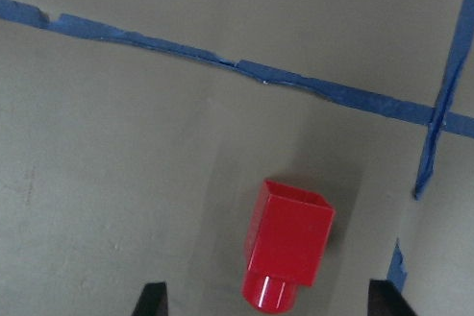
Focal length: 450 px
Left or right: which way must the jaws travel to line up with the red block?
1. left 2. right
2.
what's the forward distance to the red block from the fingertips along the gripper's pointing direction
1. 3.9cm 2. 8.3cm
1.
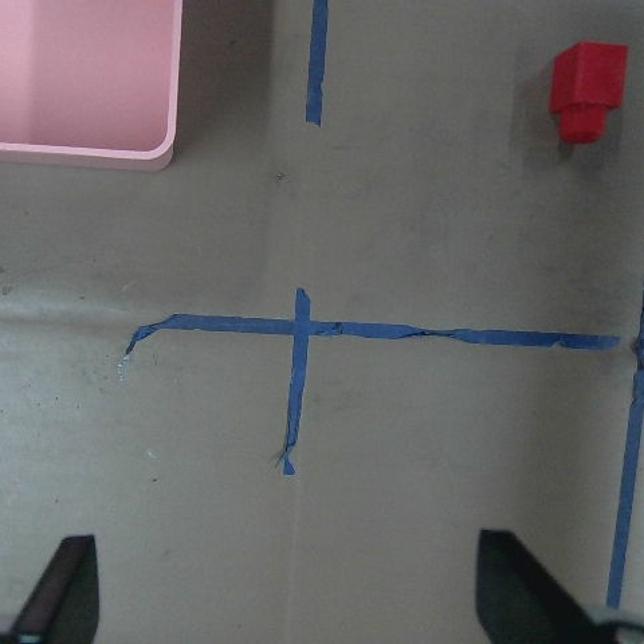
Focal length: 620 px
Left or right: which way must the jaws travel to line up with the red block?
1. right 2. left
1.
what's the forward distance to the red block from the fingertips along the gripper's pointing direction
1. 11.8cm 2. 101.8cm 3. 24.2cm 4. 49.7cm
3.
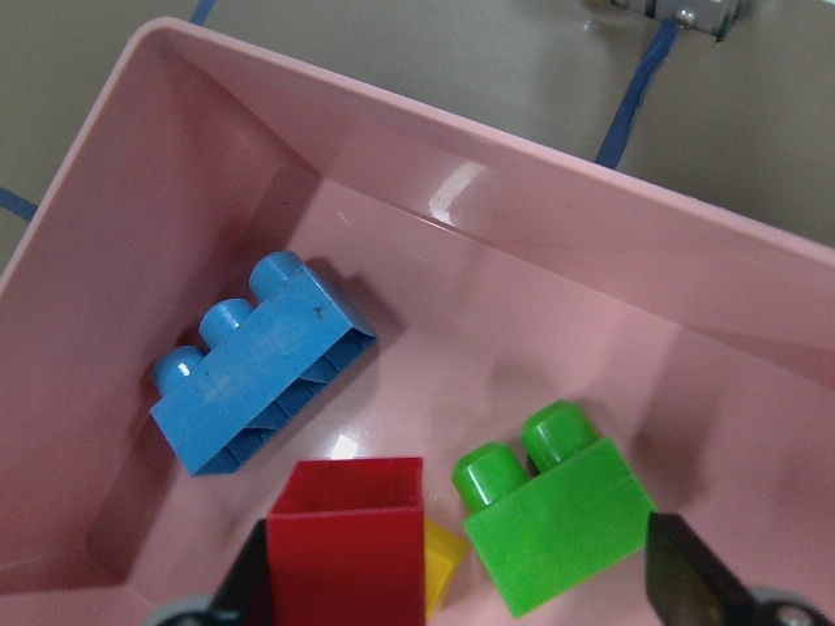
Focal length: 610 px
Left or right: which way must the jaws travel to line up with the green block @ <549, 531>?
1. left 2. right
2.
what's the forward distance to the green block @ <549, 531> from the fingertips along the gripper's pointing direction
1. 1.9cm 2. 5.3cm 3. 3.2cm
2.
